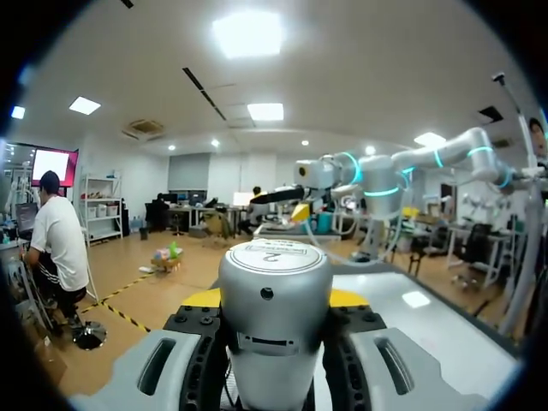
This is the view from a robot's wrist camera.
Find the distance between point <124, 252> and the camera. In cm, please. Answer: approx. 238.3cm
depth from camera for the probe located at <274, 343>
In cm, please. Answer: approx. 6.1cm
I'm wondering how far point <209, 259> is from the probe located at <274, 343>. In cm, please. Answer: approx. 304.6cm
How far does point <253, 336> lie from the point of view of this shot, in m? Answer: approx. 0.062m
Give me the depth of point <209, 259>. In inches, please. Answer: approx. 109.6in
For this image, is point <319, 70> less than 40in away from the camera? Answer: nope
